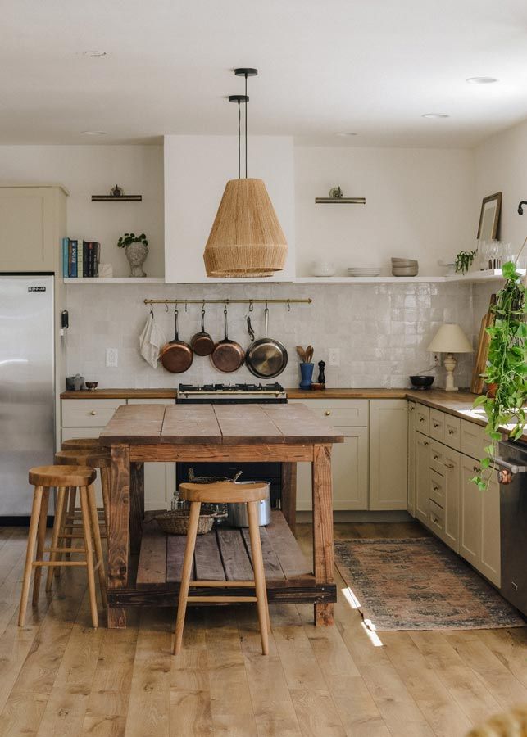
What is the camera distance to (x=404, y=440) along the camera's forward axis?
242 inches

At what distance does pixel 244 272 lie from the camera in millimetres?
4246

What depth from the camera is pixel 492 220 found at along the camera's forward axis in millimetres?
6117

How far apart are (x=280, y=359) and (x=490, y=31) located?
10.5 ft

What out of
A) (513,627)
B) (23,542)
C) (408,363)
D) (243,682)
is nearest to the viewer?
(243,682)

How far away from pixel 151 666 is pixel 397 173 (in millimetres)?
4437

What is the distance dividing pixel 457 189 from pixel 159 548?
3.84 metres

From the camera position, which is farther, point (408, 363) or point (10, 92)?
point (408, 363)

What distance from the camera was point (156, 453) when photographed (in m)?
3.87

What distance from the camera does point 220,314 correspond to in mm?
6555

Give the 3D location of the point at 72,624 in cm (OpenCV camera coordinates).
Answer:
(-90, 121, 401)

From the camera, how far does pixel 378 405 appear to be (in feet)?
20.1

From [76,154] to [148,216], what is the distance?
71 centimetres

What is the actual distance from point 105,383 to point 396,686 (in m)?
3.81

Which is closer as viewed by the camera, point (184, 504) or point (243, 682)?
point (243, 682)

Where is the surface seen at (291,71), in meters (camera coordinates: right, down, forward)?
(0.15, -1.57, 4.49)

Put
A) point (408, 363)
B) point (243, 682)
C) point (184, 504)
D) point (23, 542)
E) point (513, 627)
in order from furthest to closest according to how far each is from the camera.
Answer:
1. point (408, 363)
2. point (23, 542)
3. point (184, 504)
4. point (513, 627)
5. point (243, 682)

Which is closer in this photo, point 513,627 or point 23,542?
point 513,627

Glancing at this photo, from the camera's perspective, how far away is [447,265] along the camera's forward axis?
652cm

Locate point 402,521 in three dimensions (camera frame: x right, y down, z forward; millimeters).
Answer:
(1027, 1133, 6305)

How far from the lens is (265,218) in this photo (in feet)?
13.2

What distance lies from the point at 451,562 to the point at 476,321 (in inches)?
87.2

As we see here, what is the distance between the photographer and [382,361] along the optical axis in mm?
6652
